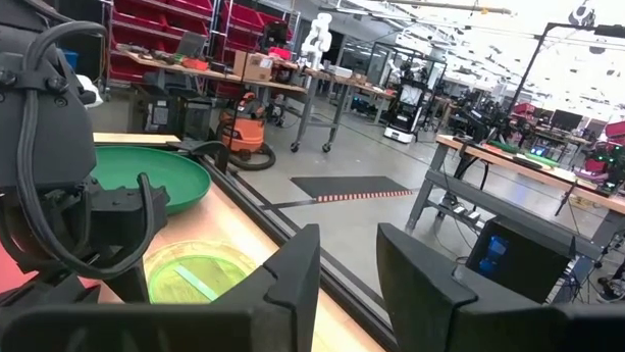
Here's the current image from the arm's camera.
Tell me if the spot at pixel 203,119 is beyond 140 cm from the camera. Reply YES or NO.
YES
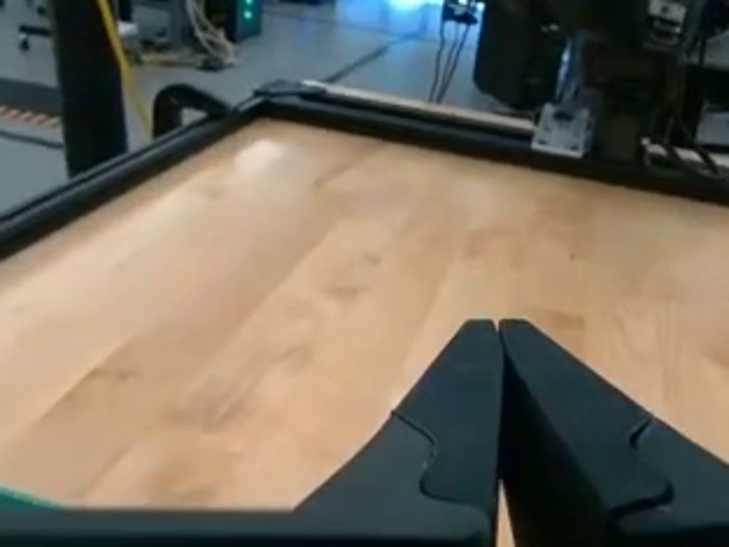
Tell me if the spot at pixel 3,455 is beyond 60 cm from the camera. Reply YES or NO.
NO
